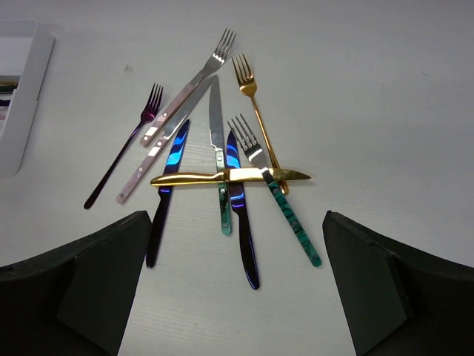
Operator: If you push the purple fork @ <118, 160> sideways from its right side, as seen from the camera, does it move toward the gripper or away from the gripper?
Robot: away from the gripper
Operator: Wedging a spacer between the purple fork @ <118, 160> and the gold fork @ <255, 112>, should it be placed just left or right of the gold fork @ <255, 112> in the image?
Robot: left
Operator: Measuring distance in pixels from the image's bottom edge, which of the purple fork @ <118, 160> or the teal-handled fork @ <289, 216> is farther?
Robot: the purple fork
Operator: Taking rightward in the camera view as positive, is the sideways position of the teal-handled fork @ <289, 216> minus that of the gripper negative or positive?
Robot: positive
